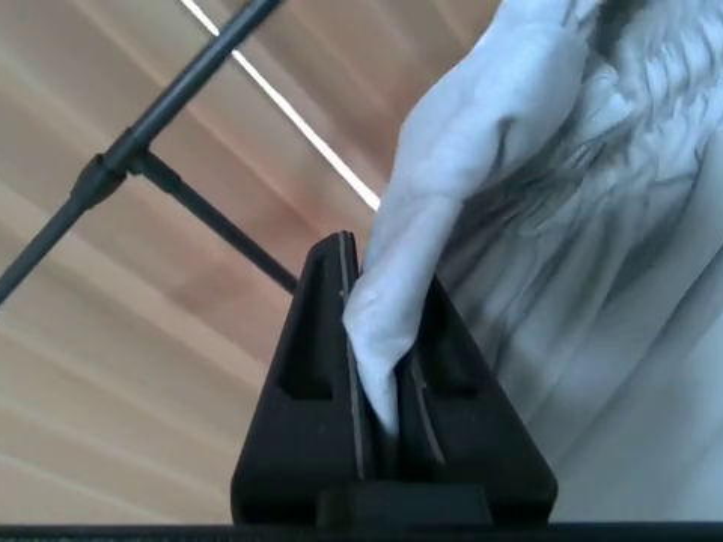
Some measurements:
which one closer to camera, the point at column 38, row 441 or the point at column 164, row 502?
Answer:
point at column 38, row 441
which one closer to camera, the point at column 295, row 232 or the point at column 36, row 493?
Answer:
point at column 295, row 232
which one closer to camera, the point at column 243, row 74 or the point at column 106, row 377?
Answer:
point at column 243, row 74
Distance of the point at column 48, row 441 relative to the point at column 295, row 232 (cm)?
Answer:
72.2
Tell me how far into the scene the point at column 48, row 441 sits, measured from the camera. [cm]
Answer:
101.2
Judging from the image, how far is the point at column 243, row 74 from the point at column 38, row 441 (cm)?
Answer:
89.3
